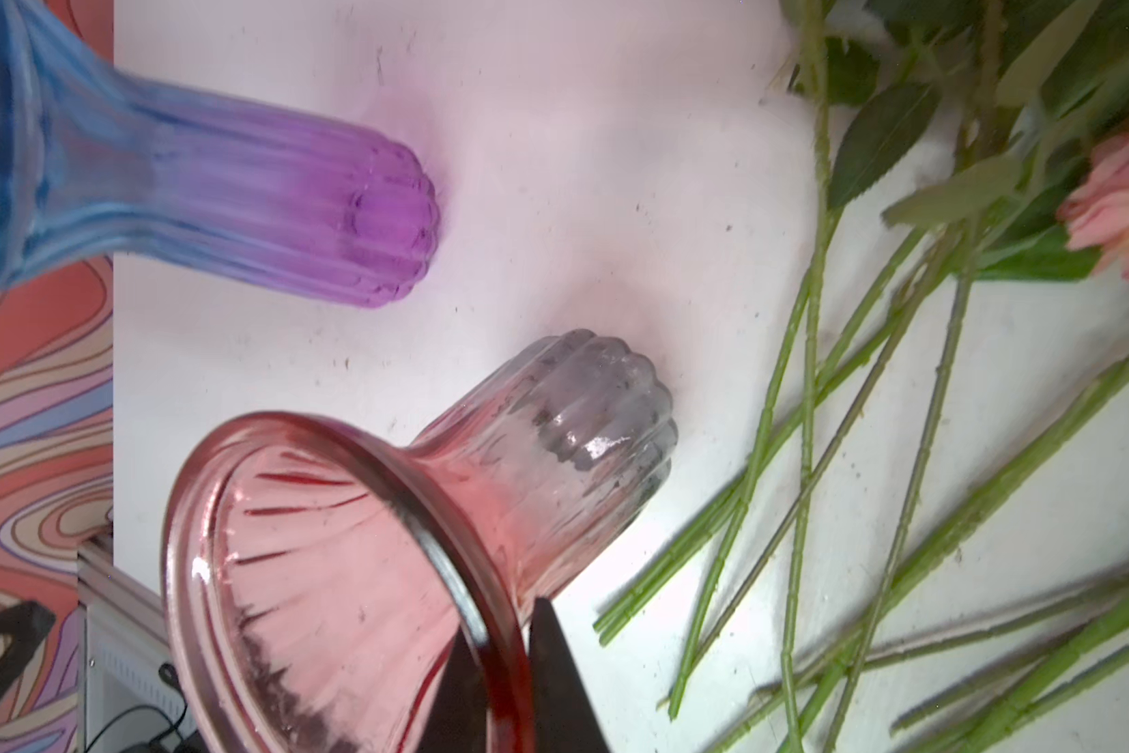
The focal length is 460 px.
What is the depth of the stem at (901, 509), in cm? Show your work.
True size ≈ 24.4 cm
Edges: (844, 721), (979, 226)
Apparent size = √((979 - 844)² + (721 - 226)²) = 513 px
Distance from the camera = focal length · true size / apparent size = 460 · 24.4 / 513 = 21.9 cm
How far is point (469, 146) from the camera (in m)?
0.30
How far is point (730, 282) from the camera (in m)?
0.25
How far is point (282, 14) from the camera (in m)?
0.35
